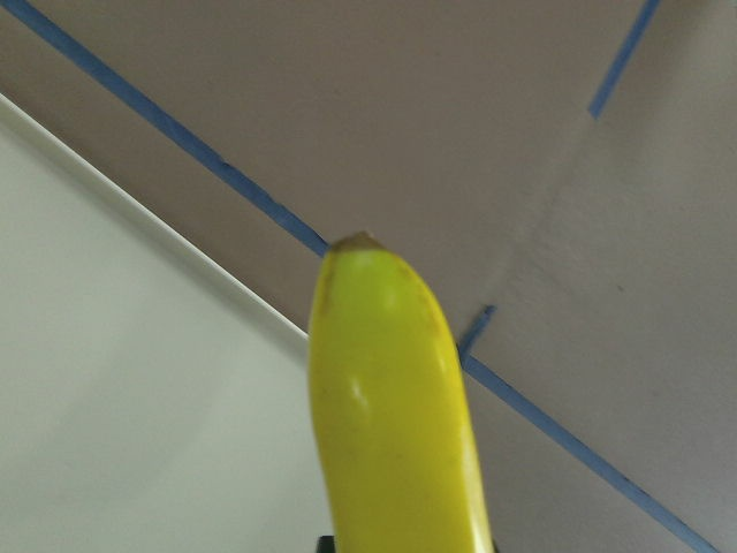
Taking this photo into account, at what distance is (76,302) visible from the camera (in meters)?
0.246

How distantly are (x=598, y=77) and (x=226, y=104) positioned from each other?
0.266 meters

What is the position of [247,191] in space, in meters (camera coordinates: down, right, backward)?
(-0.046, -0.065, -0.284)

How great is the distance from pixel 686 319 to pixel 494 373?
163 mm

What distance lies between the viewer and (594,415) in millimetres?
334

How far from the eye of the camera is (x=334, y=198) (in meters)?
0.300

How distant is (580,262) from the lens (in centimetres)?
35.2

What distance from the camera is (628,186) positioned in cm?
37.8

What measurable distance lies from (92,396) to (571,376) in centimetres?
26.7

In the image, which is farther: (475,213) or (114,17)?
(475,213)

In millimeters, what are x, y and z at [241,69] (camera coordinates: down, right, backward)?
(-115, -70, -295)

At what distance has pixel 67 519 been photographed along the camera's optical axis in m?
0.230

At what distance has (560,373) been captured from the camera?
1.084 feet

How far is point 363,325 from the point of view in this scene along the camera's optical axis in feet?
0.380

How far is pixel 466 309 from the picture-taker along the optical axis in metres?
0.316

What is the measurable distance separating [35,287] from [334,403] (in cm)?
19.3

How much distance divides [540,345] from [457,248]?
0.079 metres

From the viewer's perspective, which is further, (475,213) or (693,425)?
(693,425)

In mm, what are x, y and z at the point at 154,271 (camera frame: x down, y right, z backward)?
(-4, -104, -259)

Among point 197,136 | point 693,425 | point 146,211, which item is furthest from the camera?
point 693,425

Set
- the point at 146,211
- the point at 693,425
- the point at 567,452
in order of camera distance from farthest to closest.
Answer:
the point at 693,425 → the point at 567,452 → the point at 146,211

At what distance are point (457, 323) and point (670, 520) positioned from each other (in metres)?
0.192

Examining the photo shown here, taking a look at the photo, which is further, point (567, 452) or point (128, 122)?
point (567, 452)
